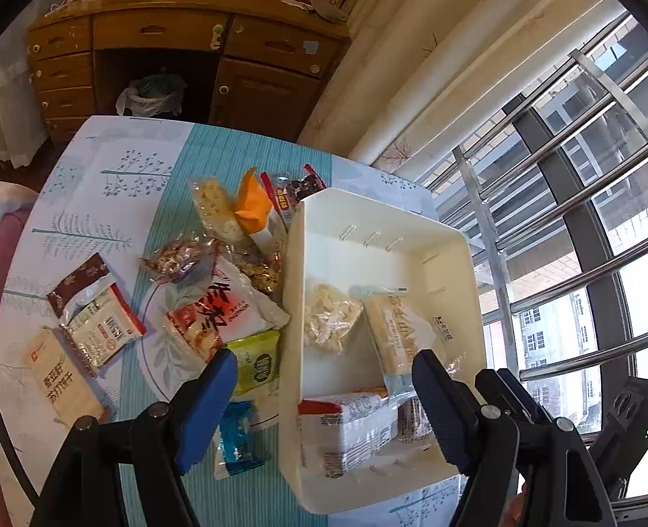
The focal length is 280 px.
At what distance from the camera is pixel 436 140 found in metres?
0.40

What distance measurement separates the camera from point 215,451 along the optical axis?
0.739 feet

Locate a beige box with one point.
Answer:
[59, 382]

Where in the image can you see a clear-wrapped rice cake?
(330, 316)

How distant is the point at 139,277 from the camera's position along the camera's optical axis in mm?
266

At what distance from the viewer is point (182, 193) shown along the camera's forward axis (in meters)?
0.33

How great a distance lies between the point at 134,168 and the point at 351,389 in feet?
1.33

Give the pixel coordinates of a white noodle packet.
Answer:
(344, 428)

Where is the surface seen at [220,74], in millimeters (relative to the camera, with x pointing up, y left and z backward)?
(621, 333, -729)

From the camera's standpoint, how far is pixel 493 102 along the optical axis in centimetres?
30.2

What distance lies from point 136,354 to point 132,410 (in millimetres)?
60

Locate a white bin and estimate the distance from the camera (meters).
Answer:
[383,212], 0.340 meters

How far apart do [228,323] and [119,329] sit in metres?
0.12

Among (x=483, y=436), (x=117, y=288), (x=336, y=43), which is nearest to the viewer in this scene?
(x=483, y=436)

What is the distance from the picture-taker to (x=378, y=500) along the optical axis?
183 mm

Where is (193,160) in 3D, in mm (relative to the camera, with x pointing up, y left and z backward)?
(148, 182, -351)

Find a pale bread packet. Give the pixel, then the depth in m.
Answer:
(399, 332), 0.317 m

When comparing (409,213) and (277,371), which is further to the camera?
(409,213)

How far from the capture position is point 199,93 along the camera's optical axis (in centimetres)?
106.1

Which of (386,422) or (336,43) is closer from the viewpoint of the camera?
(386,422)

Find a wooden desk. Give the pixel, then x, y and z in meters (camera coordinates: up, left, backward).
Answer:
[177, 61], at (0.929, 0.655, -0.908)

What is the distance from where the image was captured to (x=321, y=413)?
18.3cm

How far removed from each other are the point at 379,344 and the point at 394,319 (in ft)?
0.13
